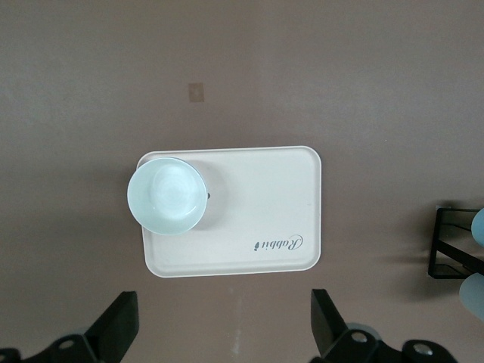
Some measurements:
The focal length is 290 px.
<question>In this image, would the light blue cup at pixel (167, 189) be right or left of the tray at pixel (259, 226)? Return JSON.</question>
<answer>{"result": "left"}</answer>
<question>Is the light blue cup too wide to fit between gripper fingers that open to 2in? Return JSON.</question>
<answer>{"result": true}</answer>
